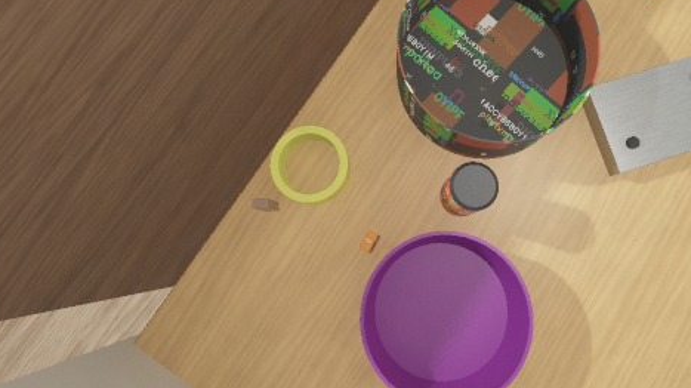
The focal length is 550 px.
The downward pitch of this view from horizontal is 83 deg.
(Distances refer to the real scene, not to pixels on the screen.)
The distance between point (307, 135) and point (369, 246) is 0.160 m.
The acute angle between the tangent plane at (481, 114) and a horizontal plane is 0 deg.
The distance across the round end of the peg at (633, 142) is 0.015 m.
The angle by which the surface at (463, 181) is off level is 1 deg.
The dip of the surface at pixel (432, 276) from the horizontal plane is 0 deg.
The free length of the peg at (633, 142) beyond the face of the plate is 0.007 m.
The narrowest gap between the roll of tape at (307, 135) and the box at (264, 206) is 0.015 m.
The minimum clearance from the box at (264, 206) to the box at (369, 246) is 0.116 m.
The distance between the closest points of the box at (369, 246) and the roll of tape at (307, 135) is 0.061 m.
